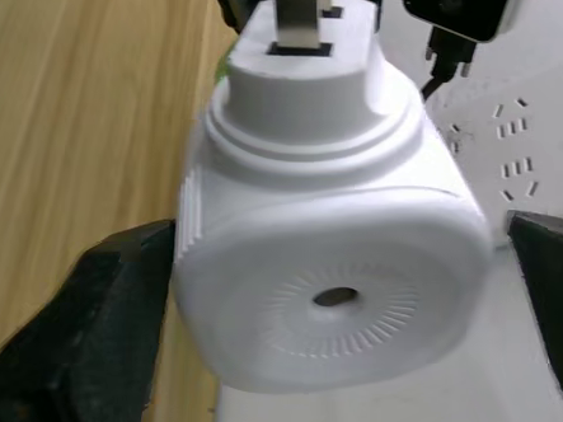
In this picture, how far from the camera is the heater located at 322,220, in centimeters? Roughly 7.7 cm from the viewpoint.
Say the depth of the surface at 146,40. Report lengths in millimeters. Estimated at 468 mm.
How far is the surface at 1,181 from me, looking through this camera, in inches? The depth is 13.3 in.
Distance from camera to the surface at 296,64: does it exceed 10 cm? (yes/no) No
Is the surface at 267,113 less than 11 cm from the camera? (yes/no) Yes
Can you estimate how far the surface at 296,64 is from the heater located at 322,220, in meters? Roughly 0.024 m.
